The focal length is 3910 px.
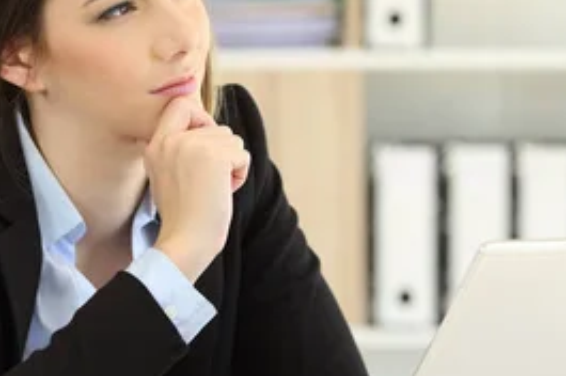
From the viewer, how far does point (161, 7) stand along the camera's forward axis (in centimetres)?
324

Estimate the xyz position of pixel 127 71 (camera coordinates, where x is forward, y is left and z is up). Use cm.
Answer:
(326, 13, 10)

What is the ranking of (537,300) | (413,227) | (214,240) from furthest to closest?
(413,227) > (214,240) > (537,300)

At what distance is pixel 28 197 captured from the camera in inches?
130

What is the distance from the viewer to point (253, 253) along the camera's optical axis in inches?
141

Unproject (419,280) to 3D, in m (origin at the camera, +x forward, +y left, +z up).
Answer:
(5.84, -0.20, -0.14)

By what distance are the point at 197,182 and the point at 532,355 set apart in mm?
659

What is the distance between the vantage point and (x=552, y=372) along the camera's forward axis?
8.39 ft

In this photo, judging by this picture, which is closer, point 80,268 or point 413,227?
point 80,268

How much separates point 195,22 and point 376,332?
2630 mm

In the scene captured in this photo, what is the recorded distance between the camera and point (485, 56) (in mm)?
5853

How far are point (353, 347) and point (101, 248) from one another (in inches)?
10.1

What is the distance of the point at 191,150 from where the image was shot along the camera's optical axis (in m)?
3.14

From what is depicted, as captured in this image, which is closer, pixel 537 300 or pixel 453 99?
pixel 537 300

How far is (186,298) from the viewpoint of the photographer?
2947 mm

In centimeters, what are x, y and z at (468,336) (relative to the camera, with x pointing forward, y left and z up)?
(244, -12, -9)

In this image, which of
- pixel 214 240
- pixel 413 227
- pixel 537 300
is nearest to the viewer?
pixel 537 300

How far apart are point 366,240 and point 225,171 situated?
8.92ft

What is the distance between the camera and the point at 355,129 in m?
5.87

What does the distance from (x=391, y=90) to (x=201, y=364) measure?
299 cm

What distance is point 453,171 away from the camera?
5.80 meters

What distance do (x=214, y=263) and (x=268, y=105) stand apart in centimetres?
246

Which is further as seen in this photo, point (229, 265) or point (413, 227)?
point (413, 227)
